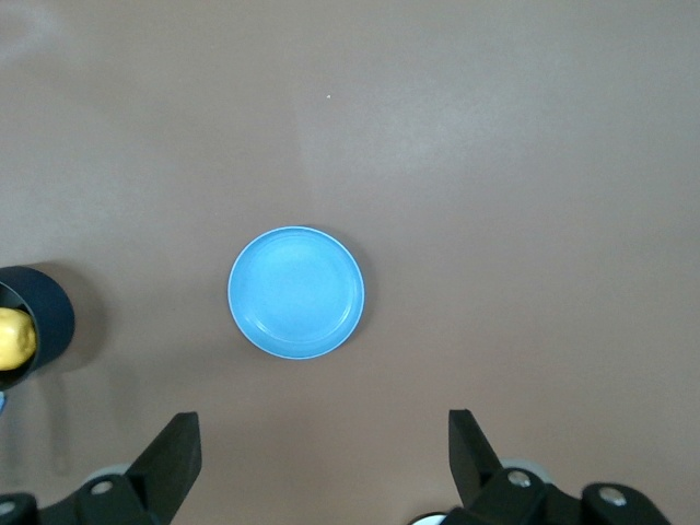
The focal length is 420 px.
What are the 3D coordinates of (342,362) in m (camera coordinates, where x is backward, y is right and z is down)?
(-0.656, -0.015, 0.152)

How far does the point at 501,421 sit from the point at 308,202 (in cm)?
45.6

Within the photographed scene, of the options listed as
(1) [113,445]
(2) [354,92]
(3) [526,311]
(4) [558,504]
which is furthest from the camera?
(1) [113,445]

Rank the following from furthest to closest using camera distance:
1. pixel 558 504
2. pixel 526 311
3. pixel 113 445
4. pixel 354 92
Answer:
pixel 113 445, pixel 526 311, pixel 354 92, pixel 558 504

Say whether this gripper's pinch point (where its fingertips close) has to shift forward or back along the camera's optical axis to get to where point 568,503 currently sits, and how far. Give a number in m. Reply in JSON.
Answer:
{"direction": "back", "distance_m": 0.062}

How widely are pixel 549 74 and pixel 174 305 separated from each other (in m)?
0.64

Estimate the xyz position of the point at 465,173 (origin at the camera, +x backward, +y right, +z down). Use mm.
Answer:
(-605, 161, -130)

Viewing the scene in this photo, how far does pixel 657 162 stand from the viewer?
597mm

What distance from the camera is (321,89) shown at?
1.931 ft

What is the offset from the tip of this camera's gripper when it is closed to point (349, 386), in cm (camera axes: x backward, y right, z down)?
(-49.9, 0.6, 13.2)

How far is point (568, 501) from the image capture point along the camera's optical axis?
10.3 centimetres

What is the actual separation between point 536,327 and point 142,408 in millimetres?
633

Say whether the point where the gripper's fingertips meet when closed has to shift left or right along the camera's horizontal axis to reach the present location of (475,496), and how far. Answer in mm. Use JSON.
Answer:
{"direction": "right", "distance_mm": 43}

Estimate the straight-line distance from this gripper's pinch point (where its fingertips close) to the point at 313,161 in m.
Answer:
0.49

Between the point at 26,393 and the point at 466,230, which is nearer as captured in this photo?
the point at 466,230

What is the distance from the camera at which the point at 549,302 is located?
63.5cm

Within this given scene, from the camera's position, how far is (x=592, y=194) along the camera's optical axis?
60.6 centimetres

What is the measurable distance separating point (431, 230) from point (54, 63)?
1.914 ft

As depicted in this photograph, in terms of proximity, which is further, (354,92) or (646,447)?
(646,447)

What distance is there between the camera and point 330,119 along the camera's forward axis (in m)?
0.59

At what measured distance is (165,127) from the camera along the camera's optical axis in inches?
23.66

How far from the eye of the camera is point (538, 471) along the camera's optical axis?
26.78 inches

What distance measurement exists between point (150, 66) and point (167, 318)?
367 millimetres

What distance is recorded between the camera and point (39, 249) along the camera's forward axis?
24.95 inches

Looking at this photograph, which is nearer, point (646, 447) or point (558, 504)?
point (558, 504)

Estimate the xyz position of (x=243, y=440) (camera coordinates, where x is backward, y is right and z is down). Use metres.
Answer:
(-0.683, -0.177, 0.285)

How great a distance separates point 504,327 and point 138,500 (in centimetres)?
61.2
